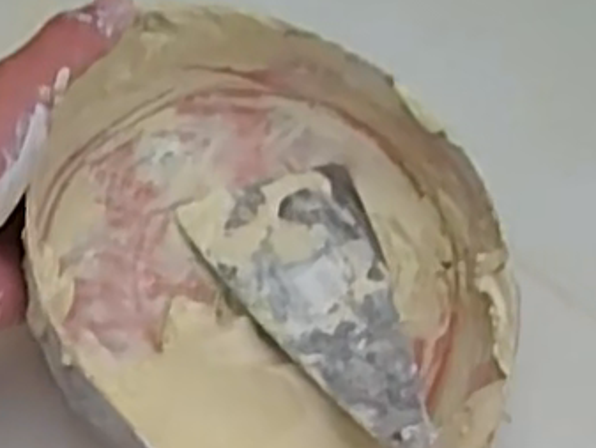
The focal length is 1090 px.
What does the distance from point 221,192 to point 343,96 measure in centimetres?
6.2

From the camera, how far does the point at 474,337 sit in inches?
16.34

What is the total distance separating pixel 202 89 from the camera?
437 mm

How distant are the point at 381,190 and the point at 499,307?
0.076 metres

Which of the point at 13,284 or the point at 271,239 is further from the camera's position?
the point at 271,239

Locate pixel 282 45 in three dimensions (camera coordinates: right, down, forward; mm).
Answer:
(-6, -68, 416)

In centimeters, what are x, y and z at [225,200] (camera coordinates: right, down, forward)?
(-2.8, -0.9, 41.8)

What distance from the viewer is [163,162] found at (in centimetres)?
42.3

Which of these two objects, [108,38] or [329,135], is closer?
[108,38]

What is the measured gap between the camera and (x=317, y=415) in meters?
0.388

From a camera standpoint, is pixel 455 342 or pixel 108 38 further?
pixel 455 342

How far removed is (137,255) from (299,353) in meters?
0.073

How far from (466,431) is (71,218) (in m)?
0.164

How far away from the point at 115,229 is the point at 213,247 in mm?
38

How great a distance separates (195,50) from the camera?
0.418 meters

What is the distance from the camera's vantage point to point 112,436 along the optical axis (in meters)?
0.361

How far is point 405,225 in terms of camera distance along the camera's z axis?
1.436ft

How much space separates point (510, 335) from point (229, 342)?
101 mm

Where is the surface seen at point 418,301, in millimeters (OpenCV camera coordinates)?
(48, 31, 431)

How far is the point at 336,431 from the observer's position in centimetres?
38.8

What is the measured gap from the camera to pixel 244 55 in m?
0.424
